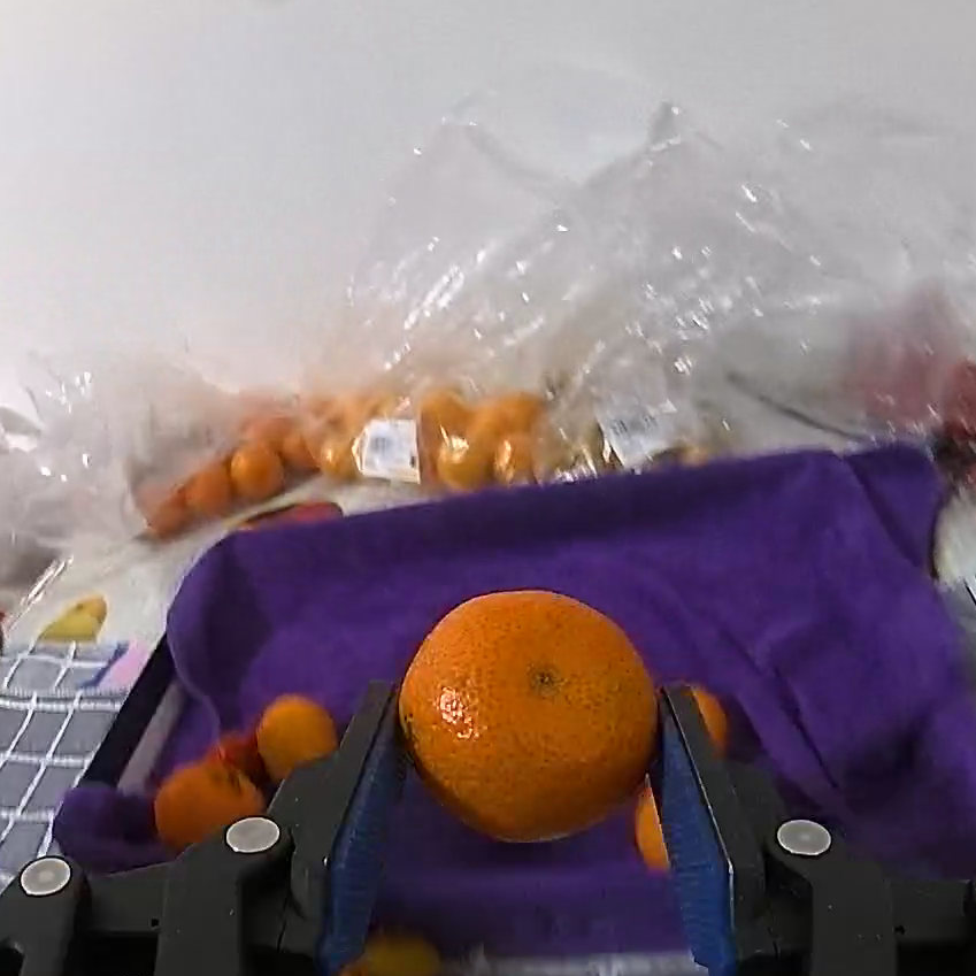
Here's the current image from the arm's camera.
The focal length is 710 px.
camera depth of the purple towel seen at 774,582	11.6 in
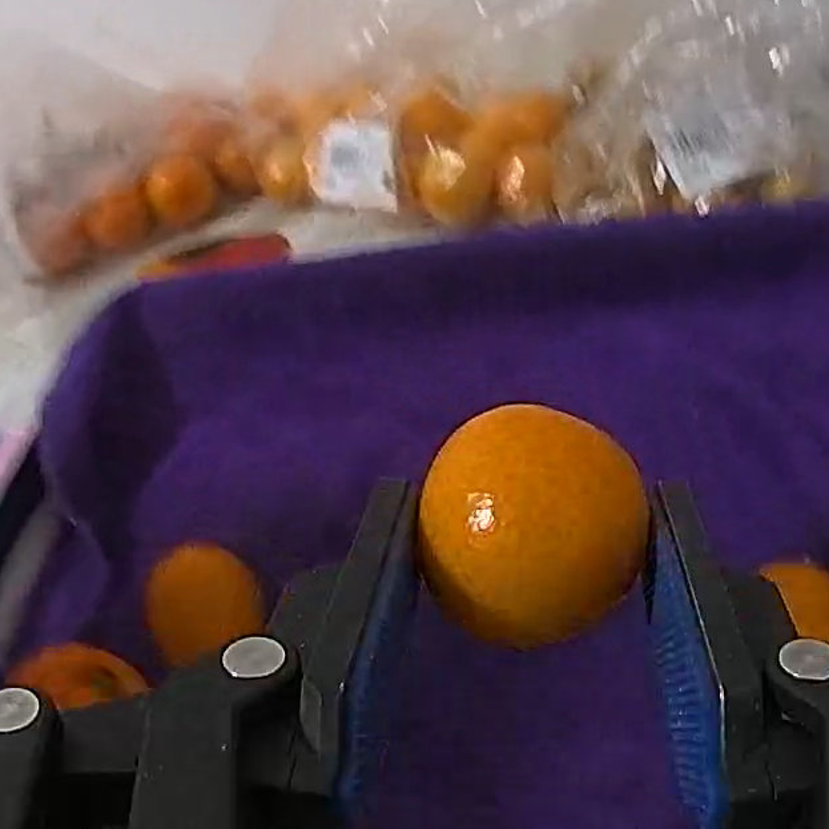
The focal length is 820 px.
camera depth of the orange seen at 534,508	4.0 in
